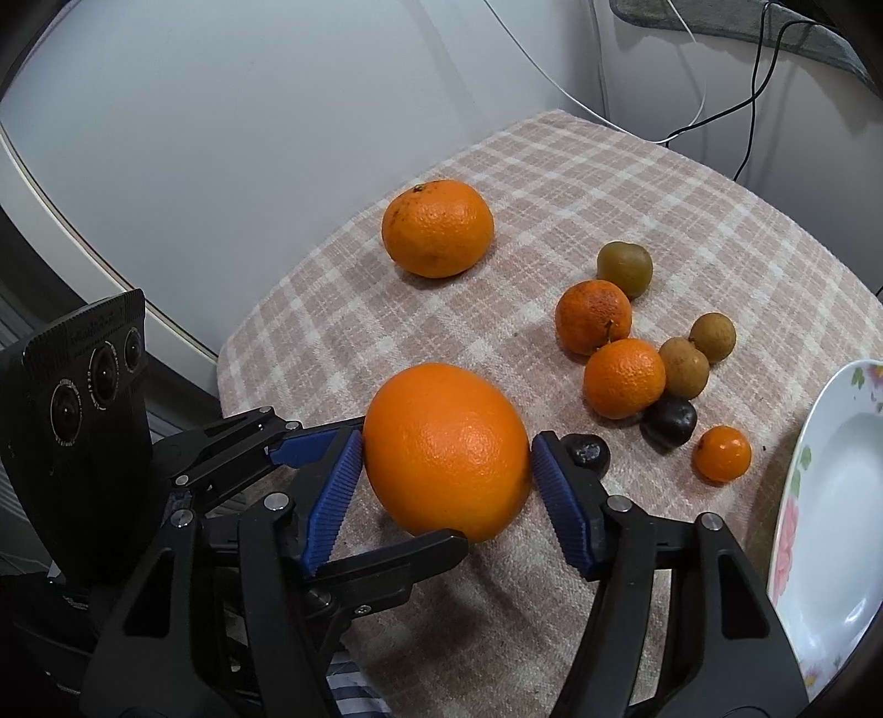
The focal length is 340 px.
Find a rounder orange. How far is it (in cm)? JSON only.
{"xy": [446, 442], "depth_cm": 10.3}
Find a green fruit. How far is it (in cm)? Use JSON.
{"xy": [627, 265], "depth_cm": 16.0}
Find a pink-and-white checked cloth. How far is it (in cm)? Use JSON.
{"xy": [485, 639], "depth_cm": 10.6}
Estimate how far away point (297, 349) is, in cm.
23.3
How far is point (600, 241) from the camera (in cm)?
20.1
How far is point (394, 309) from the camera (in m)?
0.224
